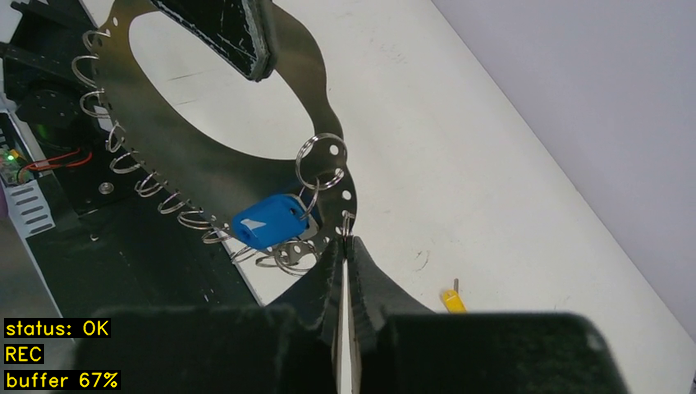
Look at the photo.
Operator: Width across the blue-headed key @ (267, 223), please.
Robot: Close to 2.3 cm.
